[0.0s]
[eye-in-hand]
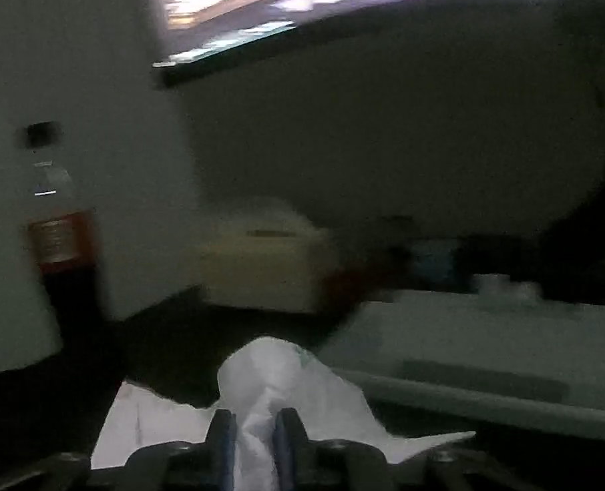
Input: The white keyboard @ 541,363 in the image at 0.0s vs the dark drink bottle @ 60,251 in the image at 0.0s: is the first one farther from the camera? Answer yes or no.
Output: no
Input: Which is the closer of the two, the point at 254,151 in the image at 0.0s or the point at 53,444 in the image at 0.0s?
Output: point at 53,444 in the image at 0.0s
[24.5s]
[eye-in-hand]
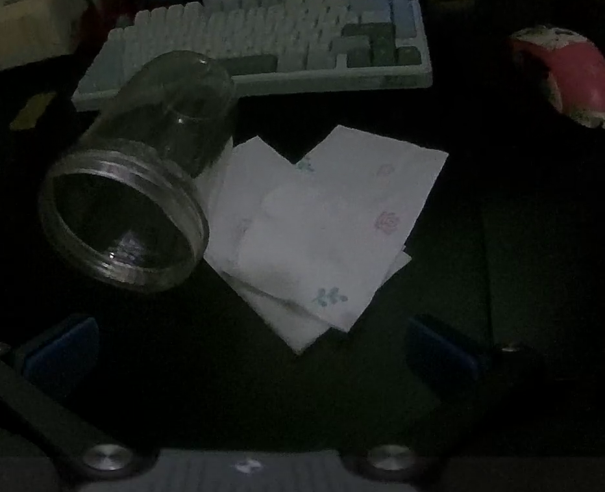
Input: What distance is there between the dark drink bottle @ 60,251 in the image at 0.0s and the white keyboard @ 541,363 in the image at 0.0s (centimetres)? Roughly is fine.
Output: 37
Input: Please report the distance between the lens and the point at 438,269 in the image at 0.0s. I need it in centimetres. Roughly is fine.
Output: 48
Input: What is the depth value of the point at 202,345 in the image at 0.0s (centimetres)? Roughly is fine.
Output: 46
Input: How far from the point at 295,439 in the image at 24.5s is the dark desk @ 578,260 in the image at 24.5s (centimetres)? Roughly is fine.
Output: 18
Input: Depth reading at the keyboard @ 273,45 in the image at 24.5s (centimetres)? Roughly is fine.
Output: 37
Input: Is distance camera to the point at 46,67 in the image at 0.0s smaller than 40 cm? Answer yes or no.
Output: no
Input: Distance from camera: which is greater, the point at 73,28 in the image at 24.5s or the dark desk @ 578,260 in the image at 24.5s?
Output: point at 73,28 in the image at 24.5s
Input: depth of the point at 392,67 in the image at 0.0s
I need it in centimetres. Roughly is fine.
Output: 57
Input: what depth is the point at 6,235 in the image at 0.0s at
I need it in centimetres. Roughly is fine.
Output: 103
